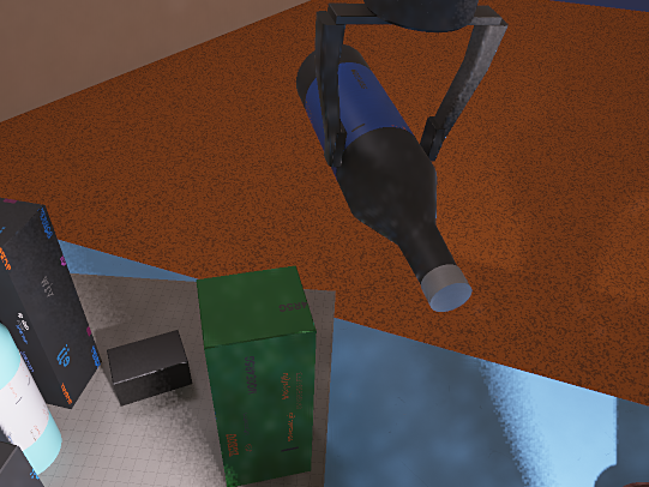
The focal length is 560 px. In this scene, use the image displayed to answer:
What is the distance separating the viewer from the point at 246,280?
15.57 inches

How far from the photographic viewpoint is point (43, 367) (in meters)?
0.480

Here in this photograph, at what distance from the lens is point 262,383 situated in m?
0.386

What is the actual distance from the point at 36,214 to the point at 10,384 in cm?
12.8

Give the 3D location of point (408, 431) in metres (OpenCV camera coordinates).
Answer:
(0.077, 0.172, 0.517)

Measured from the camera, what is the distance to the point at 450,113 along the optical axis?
1.503 ft

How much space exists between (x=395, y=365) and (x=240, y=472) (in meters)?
0.194

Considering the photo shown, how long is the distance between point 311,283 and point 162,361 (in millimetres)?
1385

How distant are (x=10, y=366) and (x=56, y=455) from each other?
125mm

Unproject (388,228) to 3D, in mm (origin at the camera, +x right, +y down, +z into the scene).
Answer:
(48, -11, 430)

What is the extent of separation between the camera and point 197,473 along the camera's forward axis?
477 millimetres

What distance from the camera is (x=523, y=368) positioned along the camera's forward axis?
5.461ft

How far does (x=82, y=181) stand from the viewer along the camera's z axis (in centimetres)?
230.9

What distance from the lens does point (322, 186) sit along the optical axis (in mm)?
2338

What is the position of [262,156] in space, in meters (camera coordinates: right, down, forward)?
(-0.277, -0.385, 2.499)

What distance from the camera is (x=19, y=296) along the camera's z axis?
420 millimetres
